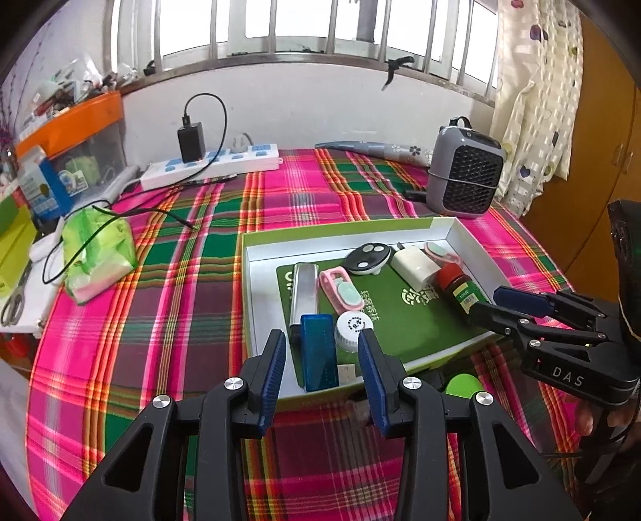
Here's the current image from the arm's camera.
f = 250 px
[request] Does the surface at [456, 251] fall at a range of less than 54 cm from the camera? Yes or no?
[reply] Yes.
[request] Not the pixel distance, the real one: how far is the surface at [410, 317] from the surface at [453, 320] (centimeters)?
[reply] Around 4 cm.
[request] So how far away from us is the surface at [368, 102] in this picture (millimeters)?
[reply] The surface at [368, 102] sits about 522 mm away.
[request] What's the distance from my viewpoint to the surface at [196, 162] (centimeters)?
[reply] The surface at [196, 162] sits about 36 cm away.
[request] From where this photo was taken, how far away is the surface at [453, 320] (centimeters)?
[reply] I'd say 20 cm.
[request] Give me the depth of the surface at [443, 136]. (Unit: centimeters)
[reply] Roughly 25 cm.
